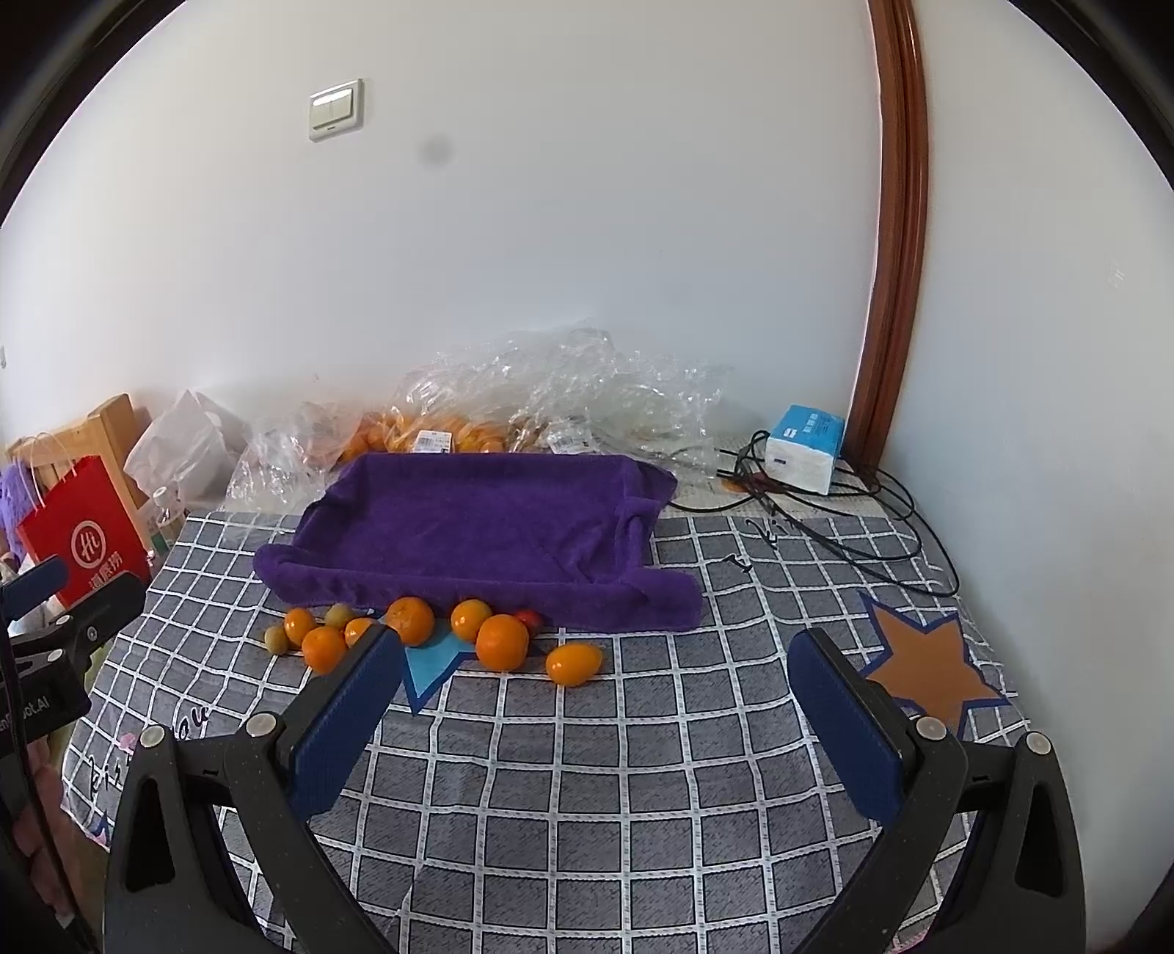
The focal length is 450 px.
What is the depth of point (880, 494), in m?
0.544
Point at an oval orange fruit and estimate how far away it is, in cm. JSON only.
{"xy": [574, 663], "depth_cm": 30.3}
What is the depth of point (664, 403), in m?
0.564
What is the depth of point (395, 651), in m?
0.101
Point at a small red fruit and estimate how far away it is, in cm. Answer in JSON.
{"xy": [529, 618], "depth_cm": 34.0}
